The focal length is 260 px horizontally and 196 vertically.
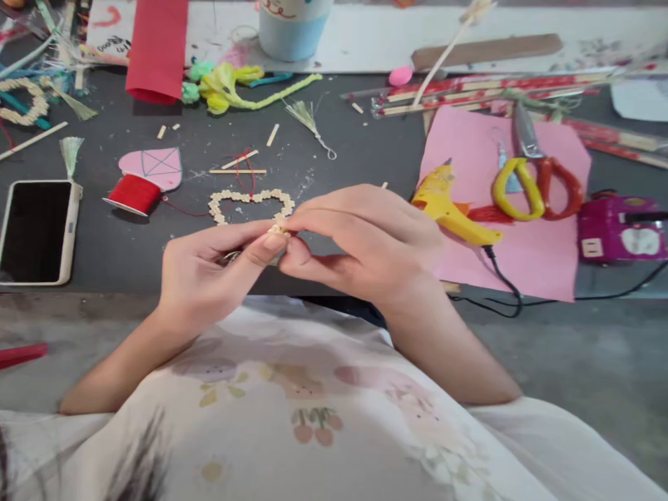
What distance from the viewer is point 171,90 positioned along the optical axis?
27.6 cm

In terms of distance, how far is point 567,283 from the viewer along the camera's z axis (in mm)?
429

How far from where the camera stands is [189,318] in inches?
5.75

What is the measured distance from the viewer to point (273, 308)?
35.4 cm

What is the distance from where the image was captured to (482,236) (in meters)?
0.37

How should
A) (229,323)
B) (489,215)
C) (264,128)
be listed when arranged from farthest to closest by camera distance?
(489,215)
(264,128)
(229,323)

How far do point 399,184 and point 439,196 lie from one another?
49 millimetres

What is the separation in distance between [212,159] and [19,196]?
243 mm

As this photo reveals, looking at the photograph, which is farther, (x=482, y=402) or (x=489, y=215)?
(x=489, y=215)

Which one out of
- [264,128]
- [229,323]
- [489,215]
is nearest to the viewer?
[229,323]

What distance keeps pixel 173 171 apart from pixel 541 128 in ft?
1.56

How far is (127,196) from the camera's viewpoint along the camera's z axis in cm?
23.5

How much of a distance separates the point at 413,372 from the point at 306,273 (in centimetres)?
14.0

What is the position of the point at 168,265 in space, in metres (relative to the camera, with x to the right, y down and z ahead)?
(-0.097, 0.013, 0.137)

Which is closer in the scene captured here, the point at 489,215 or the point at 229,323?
the point at 229,323

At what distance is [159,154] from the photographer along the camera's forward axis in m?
0.28

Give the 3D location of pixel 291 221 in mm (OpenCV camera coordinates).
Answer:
(-24, -21, 146)

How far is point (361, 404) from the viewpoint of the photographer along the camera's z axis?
17.8 cm

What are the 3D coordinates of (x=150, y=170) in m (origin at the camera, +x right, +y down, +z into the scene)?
(-0.223, -0.133, 0.278)

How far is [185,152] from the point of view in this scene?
297mm

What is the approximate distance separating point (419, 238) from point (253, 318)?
23.0 cm

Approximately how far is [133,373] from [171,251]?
0.14 meters
